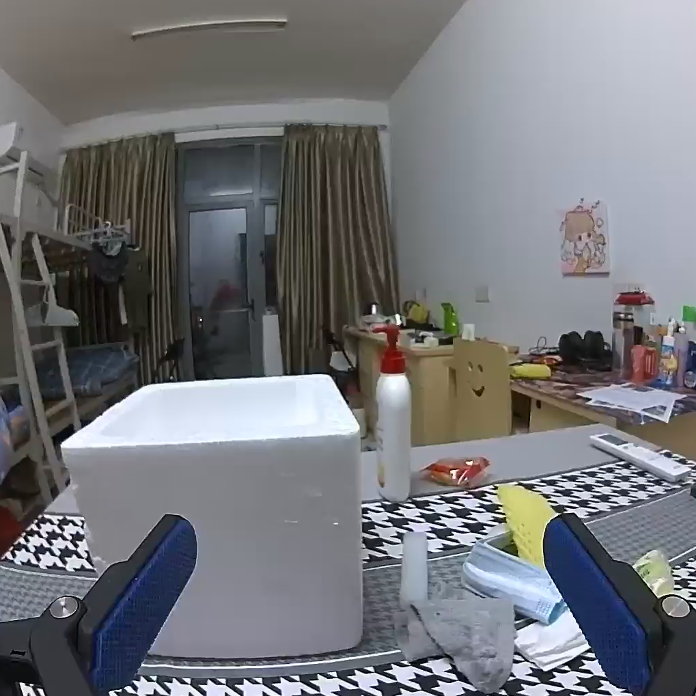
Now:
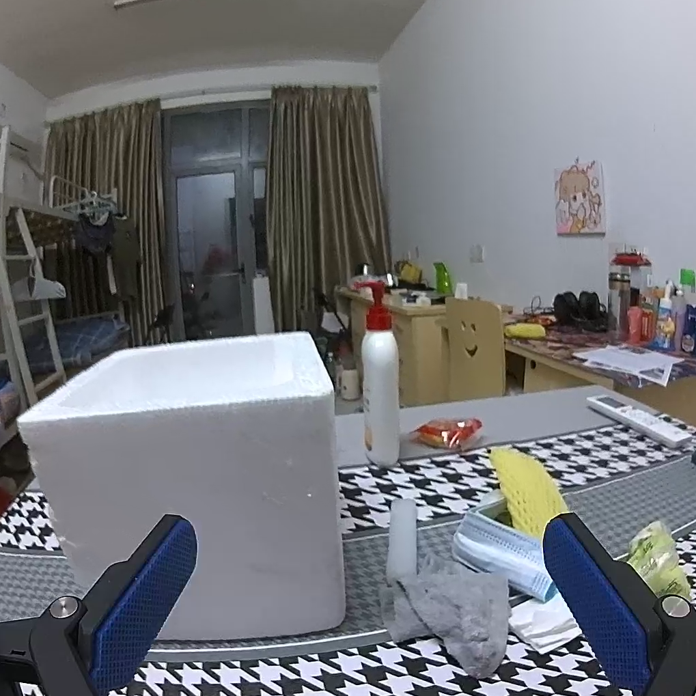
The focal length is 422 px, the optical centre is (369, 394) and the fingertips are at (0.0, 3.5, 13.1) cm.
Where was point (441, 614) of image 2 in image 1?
[451, 634]
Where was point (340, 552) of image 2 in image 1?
[360, 579]
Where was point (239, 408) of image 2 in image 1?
[274, 444]
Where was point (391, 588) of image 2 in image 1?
[405, 612]
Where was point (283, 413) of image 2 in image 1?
[315, 449]
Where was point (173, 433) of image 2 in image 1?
[213, 464]
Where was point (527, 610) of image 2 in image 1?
[532, 632]
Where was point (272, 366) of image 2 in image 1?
[295, 405]
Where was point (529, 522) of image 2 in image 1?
[533, 552]
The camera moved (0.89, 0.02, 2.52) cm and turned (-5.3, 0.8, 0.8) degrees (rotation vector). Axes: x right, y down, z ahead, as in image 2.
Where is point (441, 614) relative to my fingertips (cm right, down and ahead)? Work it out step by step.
Same point in image 1: (451, 634)
Lens distortion: too large to triangulate
Depth by eye ≈ 22.9 cm
Right of the camera ≈ 4.3 cm
Down from the camera ≈ 13.4 cm
Offset = (right, down, depth) - fingertips = (4.3, 13.4, 22.9) - (0.0, 3.5, 13.1) = (4.3, 9.9, 9.8) cm
Between the fingers? no
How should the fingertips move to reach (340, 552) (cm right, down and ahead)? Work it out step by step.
Same point in image 1: (360, 579)
Lens distortion: too large to triangulate
Depth by eye ≈ 22.5 cm
Right of the camera ≈ -1.6 cm
Down from the camera ≈ 8.9 cm
Offset = (right, down, depth) - fingertips = (-1.6, 8.9, 22.5) - (0.0, 3.5, 13.1) = (-1.6, 5.4, 9.4) cm
Between the fingers? no
